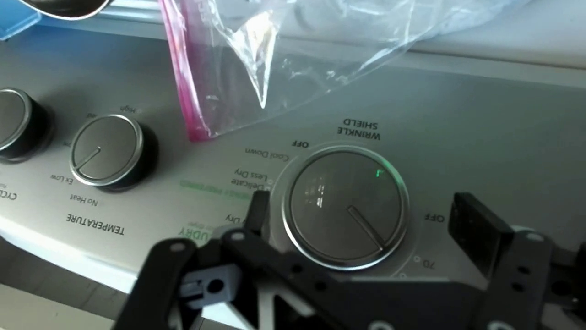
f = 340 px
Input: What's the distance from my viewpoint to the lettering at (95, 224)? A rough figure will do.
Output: 21 centimeters.
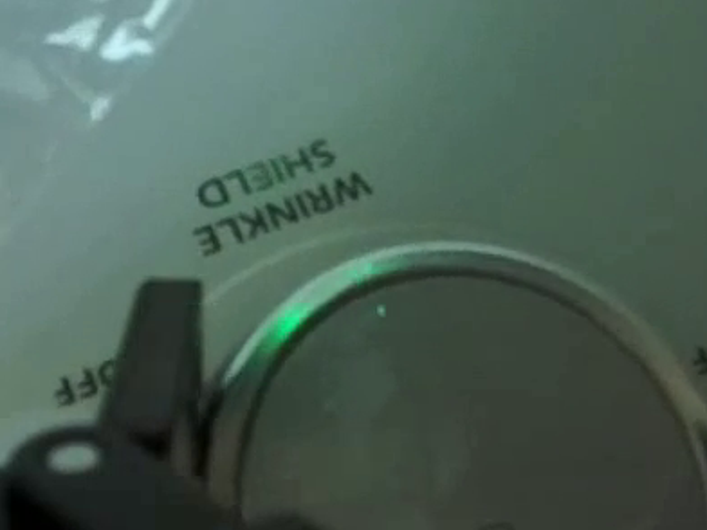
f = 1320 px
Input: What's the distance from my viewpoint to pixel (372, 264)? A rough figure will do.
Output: 17 centimeters.
